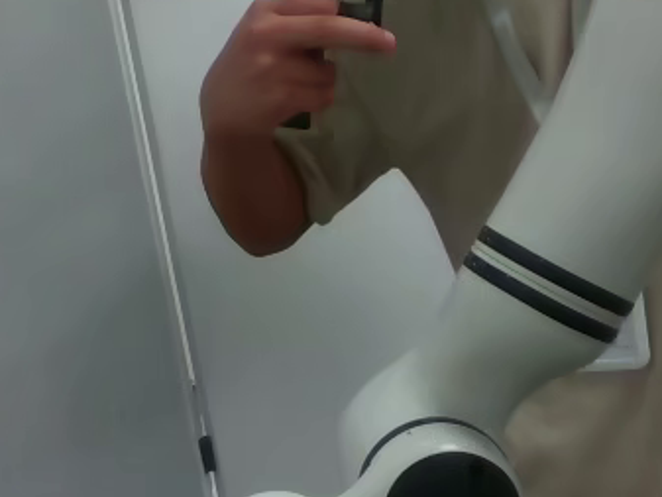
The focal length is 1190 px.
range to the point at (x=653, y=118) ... 51.3cm.
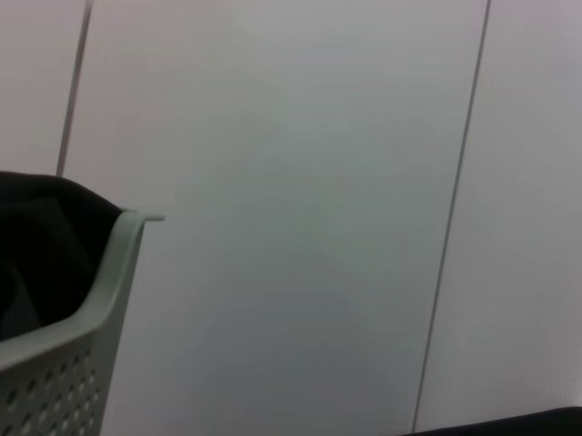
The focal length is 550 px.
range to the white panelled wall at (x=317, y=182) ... 49.5cm.
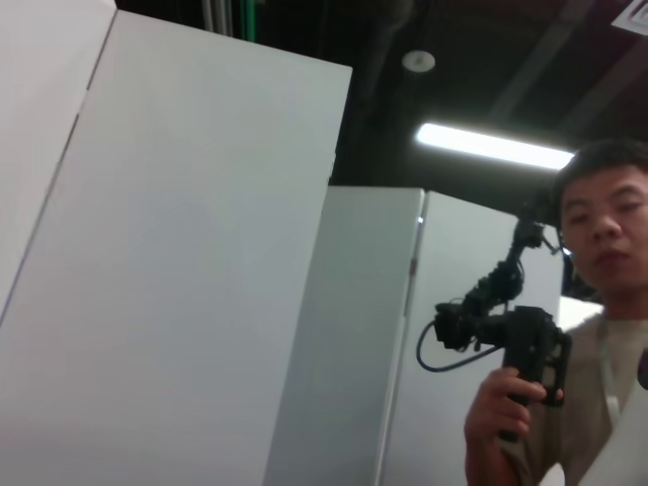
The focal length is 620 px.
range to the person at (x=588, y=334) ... 94.5cm.
